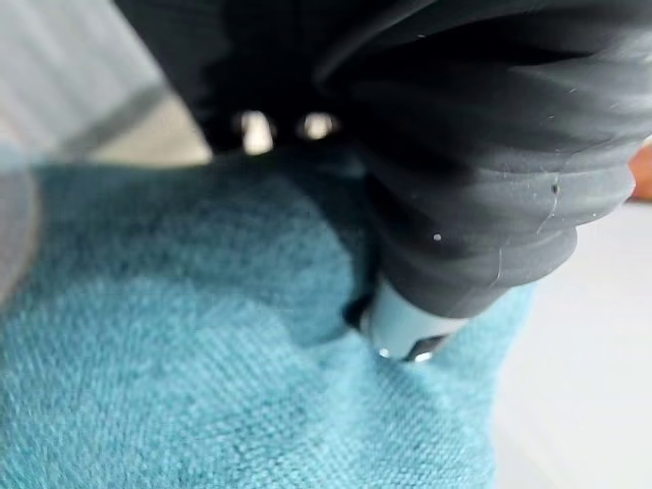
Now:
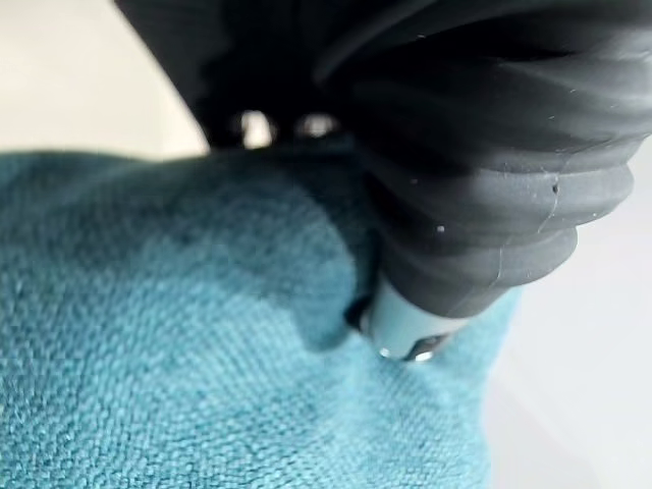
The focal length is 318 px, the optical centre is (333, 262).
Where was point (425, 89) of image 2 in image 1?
on the gripper
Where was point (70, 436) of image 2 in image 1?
moved
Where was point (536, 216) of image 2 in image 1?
on the gripper
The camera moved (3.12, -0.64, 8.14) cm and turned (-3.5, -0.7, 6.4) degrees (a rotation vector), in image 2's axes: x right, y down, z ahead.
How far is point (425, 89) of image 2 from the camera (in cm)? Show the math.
In image 1: it moves with the camera, so can't triangulate
Depth ~ 5.9 cm
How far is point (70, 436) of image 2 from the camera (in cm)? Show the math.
In image 1: it moved, so can't triangulate
Depth ~ 6.7 cm
